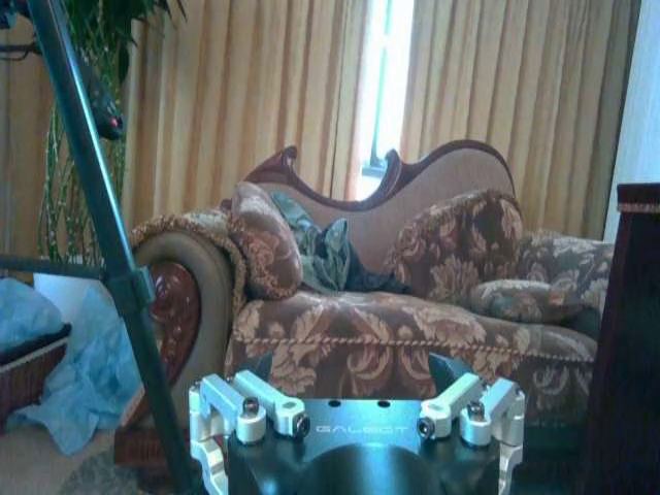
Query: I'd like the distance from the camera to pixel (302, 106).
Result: 2.29 m.
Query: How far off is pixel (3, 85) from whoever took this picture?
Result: 1.94 m.
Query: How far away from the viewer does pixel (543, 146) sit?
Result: 2.77 m.
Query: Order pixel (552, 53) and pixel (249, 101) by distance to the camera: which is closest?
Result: Pixel (249, 101).
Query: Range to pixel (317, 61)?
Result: 2.30 m.
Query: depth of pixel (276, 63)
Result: 2.25 m.
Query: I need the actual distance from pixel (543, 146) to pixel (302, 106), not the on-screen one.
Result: 2.01 m.
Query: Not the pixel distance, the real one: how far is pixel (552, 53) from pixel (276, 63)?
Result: 2.17 m.
